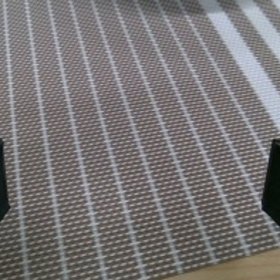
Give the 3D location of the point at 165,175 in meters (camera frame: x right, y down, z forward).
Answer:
(0.010, 0.014, 0.126)

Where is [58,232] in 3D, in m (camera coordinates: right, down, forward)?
(-0.029, 0.034, 0.110)

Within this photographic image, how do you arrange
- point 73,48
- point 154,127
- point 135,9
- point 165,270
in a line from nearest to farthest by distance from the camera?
point 165,270 → point 154,127 → point 73,48 → point 135,9

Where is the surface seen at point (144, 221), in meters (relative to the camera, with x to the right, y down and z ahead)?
(0.001, 0.030, 0.116)

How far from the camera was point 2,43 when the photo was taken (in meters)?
0.156

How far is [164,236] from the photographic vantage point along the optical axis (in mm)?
113

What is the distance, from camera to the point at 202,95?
0.493 feet

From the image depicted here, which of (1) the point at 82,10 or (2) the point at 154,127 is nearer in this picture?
(2) the point at 154,127

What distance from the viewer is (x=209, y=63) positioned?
0.534 ft

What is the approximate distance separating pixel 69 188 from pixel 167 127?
0.166 feet

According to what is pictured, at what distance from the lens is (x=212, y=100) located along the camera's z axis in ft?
0.491

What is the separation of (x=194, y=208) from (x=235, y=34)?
0.106m

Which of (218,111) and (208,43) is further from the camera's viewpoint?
(208,43)

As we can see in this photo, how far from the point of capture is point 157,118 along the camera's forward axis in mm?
141

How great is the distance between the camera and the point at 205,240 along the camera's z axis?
114 millimetres

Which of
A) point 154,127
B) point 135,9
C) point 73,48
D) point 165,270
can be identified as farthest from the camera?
point 135,9

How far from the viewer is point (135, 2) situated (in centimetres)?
18.4

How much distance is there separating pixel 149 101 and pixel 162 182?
1.61 inches

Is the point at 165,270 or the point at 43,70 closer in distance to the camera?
the point at 165,270

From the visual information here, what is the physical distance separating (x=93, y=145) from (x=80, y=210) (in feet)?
0.094

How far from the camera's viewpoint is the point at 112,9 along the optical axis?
0.179 m

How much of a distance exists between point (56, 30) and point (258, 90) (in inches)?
4.31

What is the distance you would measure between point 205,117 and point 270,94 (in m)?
0.037
